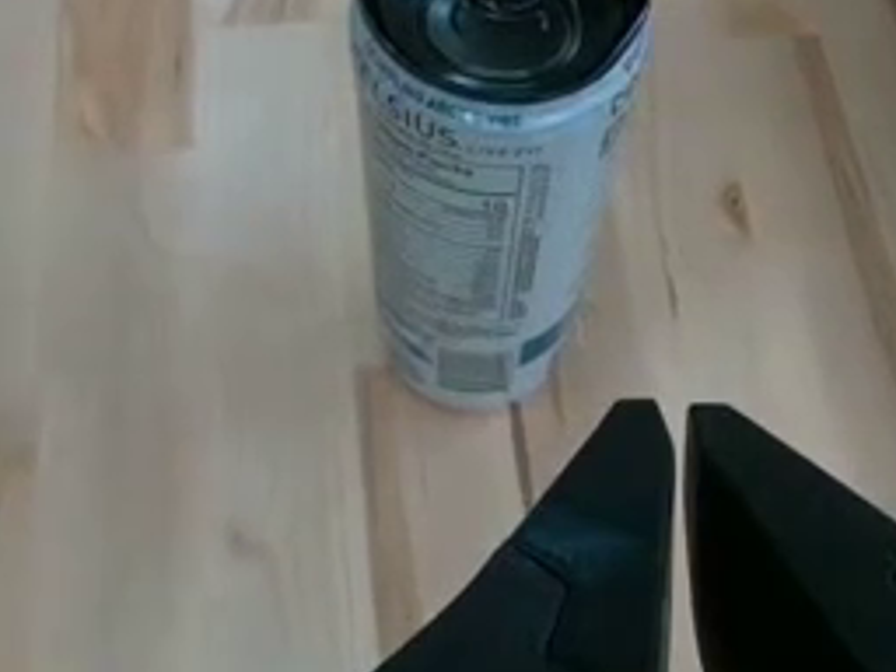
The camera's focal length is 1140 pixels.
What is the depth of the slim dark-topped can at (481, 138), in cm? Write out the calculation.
Real span ≈ 5.1 cm
Edge pixels: (362, 138), (617, 138)
Span in pixels = 617 − 362 = 255 px
Depth = focal length × real span / span in pixels = 1140 × 5.1 / 255 = 22.8 cm
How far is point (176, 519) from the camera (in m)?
0.309
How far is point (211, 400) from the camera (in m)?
0.326
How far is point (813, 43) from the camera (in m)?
0.415
